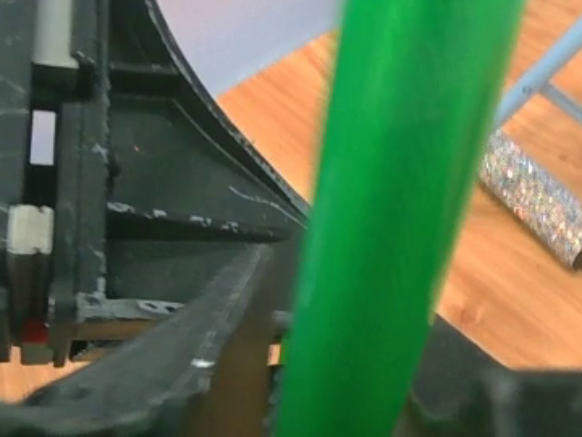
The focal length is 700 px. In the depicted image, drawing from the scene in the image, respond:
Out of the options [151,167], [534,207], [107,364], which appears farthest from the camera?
[534,207]

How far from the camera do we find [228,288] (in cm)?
11.7

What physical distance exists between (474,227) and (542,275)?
0.207 feet

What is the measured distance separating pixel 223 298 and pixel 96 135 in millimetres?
56

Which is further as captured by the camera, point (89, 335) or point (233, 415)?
point (89, 335)

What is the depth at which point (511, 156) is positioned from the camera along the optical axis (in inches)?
19.76

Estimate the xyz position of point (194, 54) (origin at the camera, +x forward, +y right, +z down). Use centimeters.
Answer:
(66.9, -9.1, -15.9)

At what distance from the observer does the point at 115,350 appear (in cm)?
9.4

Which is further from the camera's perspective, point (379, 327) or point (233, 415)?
point (233, 415)

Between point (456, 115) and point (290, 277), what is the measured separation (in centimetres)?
12.4

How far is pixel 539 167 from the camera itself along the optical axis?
1.627ft

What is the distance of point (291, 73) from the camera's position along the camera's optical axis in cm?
66.1

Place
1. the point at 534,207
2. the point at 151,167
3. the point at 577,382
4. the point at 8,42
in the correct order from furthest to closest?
the point at 534,207 > the point at 151,167 > the point at 8,42 > the point at 577,382

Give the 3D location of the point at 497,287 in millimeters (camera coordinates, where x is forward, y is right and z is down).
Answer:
(483, 146, 48)

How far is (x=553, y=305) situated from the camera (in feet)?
1.533

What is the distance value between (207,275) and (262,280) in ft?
0.097

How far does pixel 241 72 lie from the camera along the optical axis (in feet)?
2.336

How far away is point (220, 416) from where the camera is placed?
0.313 feet

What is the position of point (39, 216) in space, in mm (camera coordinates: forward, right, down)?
(124, -43, -1)

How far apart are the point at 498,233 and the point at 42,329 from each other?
418mm

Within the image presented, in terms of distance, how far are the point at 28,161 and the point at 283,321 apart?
0.213 ft

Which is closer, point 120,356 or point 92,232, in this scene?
point 120,356

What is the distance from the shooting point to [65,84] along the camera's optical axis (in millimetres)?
147
